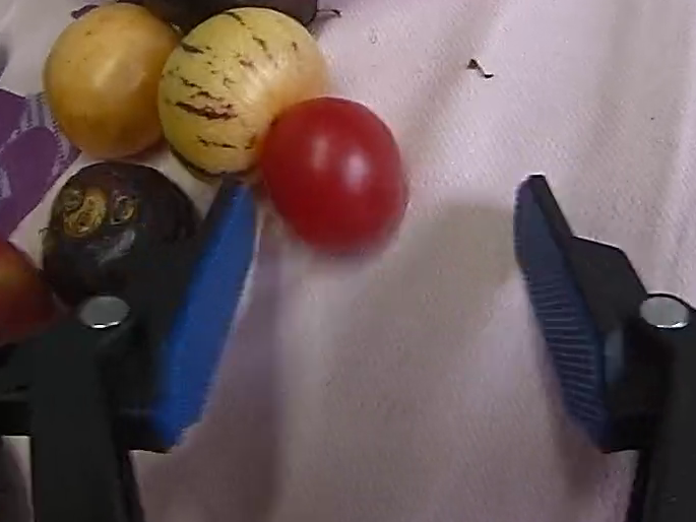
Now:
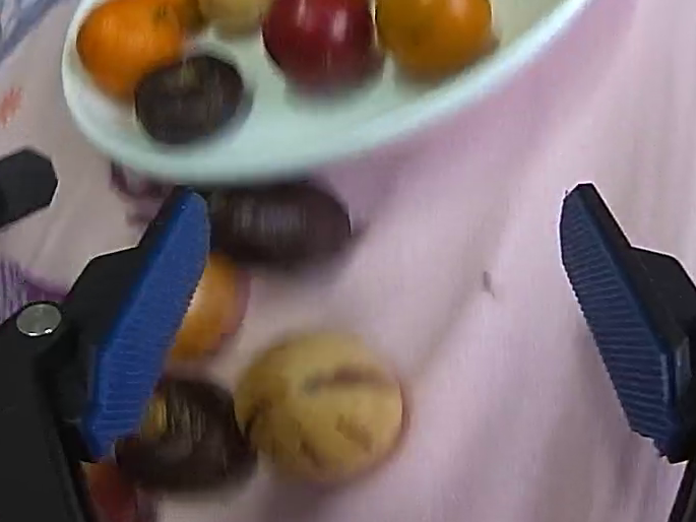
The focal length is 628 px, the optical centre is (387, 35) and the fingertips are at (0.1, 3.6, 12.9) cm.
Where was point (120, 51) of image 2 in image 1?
out of view
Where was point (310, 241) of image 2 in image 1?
out of view
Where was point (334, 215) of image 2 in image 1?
out of view
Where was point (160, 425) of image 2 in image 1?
[95, 219]
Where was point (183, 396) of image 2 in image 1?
[127, 186]
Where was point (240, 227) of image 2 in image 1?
out of view
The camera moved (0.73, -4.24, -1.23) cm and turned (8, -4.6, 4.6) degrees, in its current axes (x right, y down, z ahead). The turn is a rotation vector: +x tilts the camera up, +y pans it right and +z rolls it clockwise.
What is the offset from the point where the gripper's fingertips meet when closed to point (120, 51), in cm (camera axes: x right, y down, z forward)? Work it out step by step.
Same point in image 1: out of view, so can't triangulate
Depth by eye ~ 23.1 cm
Right of the camera ~ -10.5 cm
Down from the camera ~ 0.6 cm
Offset = (right, down, depth) - fingertips = (-10.5, 0.6, 23.1) - (0.1, 3.6, 12.9) = (-10.6, -3.0, 10.2) cm
Between the fingers? no
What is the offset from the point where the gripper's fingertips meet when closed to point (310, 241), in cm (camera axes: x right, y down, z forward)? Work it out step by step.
Same point in image 1: out of view, so can't triangulate
Depth by eye ~ 16.5 cm
Right of the camera ~ -2.1 cm
Down from the camera ~ 5.7 cm
Offset = (right, down, depth) - fingertips = (-2.1, 5.7, 16.5) - (0.1, 3.6, 12.9) = (-2.2, 2.1, 3.6) cm
Between the fingers? no
